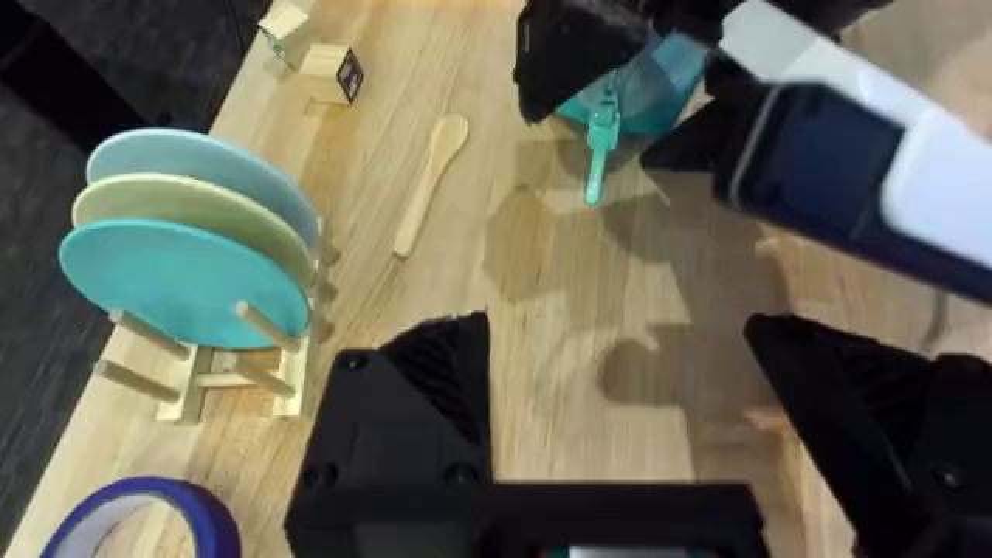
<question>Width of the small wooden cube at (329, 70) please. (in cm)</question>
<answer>approx. 4.3 cm</answer>
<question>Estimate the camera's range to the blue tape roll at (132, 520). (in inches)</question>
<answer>approx. 12.1 in</answer>
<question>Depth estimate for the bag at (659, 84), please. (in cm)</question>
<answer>approx. 32.7 cm</answer>
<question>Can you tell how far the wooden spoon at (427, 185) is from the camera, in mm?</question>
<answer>approx. 371 mm</answer>
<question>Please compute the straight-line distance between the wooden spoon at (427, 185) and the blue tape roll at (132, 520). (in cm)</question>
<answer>approx. 25.5 cm</answer>
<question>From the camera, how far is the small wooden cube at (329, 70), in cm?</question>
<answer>approx. 39.2 cm</answer>
